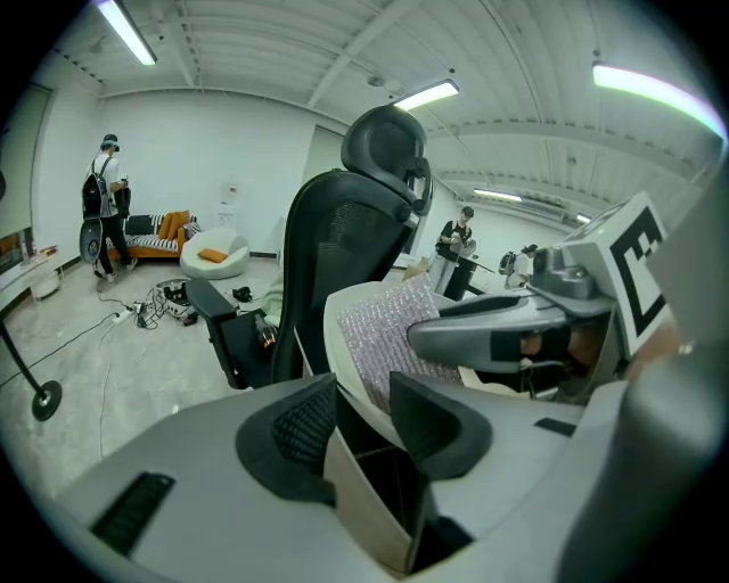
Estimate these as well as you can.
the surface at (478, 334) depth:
8.6 cm
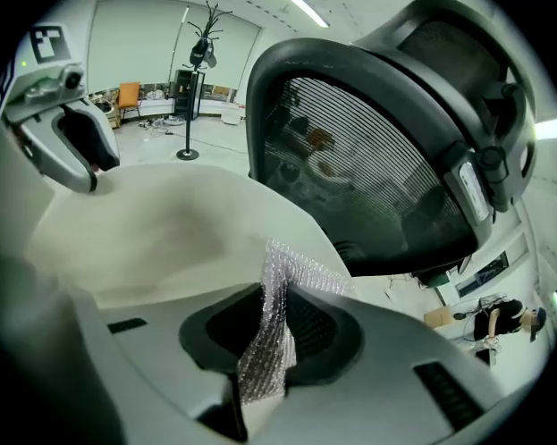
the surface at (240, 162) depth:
181.9 cm
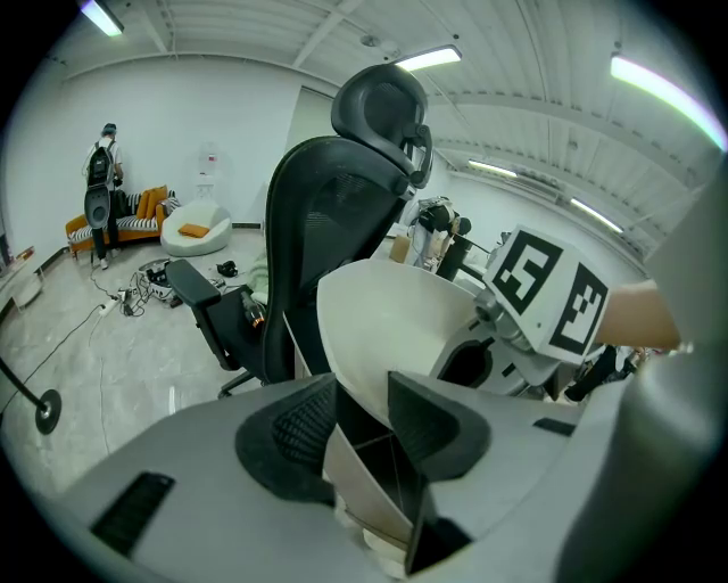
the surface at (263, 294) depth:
65.4 cm
